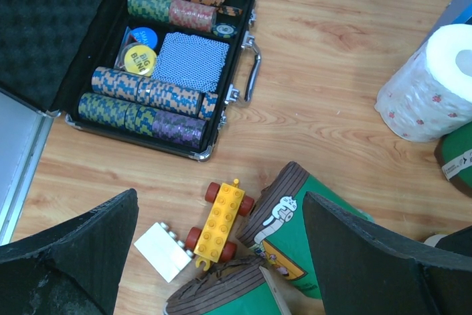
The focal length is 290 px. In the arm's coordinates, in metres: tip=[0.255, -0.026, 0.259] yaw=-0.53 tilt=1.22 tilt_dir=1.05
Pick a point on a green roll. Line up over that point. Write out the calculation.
Green roll: pixel (466, 151)
Where the gripper would land: (221, 236)
Error right in the image ~ 0.299 m
Error up in the image ~ 0.100 m
Image right, in the arm's axes = (cos(yaw), sin(yaw)) = (cos(-0.53), sin(-0.53)) = (0.863, -0.506)
Image up, in the arm's axes = (-sin(yaw), cos(yaw)) = (0.506, 0.863)
Move = error right * image right + error up * image up = 0.299 * (0.863, -0.506) + 0.100 * (0.506, 0.863) = (0.309, -0.065) m
Goal = tip + move = (0.255, -0.026) + (0.309, -0.065) = (0.564, -0.091) m
Distance to move = sqrt(0.309**2 + (-0.065)**2) = 0.316 m
Lined up before moving (within 0.02 m)? 0.316 >= 0.02, so no
